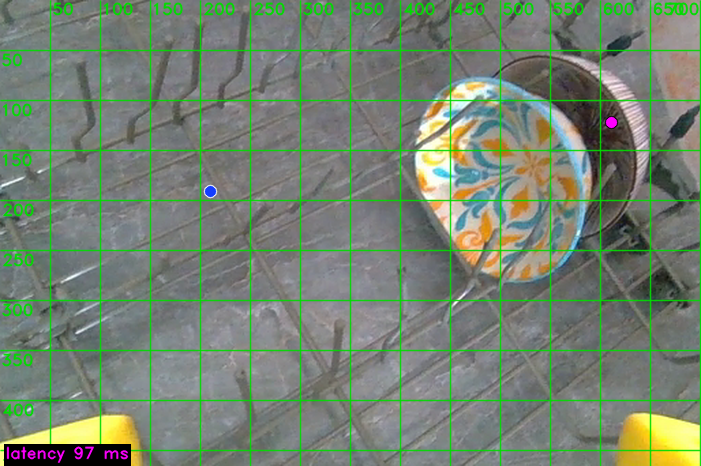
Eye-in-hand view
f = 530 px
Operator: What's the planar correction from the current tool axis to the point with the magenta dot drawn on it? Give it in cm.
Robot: right: 12.4 cm, up: 0.5 cm
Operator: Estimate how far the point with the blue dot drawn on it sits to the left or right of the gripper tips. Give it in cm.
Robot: left: 11.1 cm
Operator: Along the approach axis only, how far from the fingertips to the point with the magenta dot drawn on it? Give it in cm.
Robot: 21.2 cm
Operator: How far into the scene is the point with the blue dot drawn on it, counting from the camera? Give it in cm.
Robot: 35.4 cm
